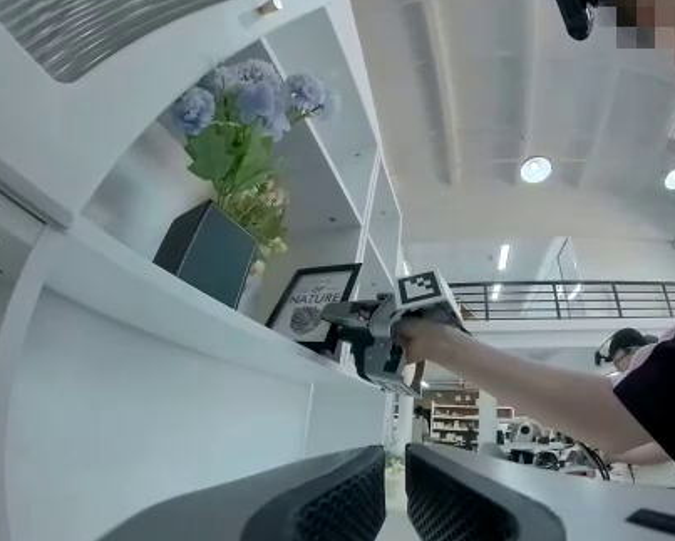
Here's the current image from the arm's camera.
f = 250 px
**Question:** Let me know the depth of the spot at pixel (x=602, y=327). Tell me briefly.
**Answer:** I'd say 2783mm.

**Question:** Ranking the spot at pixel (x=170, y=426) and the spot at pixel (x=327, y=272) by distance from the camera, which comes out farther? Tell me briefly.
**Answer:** The spot at pixel (x=327, y=272) is further away.

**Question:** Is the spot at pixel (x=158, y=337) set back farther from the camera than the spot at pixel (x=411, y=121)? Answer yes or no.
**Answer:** no

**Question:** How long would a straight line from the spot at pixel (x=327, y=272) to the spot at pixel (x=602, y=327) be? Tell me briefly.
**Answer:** I get 5020mm.

